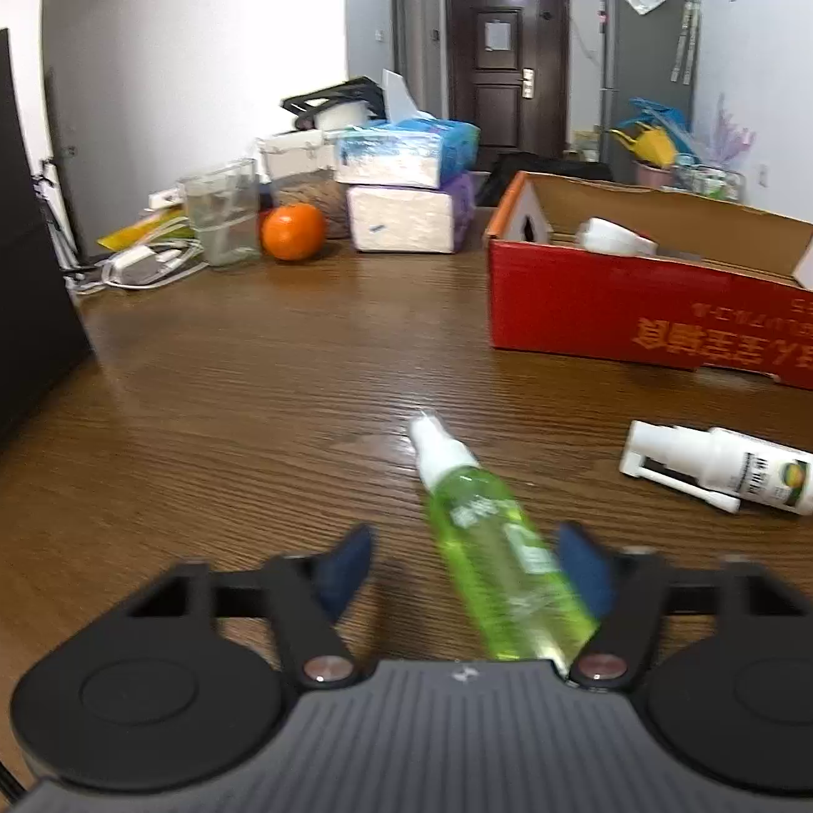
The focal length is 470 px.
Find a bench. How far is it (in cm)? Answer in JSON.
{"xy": [220, 407], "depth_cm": 25.3}
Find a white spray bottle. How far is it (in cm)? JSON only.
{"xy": [727, 466], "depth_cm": 18.1}
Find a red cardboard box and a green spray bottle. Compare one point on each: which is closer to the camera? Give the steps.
Red cardboard box: pixel (658, 319), depth ≈ 25.3 cm
Green spray bottle: pixel (501, 551), depth ≈ 13.7 cm
Compare the depths: 13.7 < 25.3
Answer: green spray bottle
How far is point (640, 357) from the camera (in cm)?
27.4
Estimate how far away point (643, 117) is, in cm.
214.4
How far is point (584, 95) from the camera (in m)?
3.621
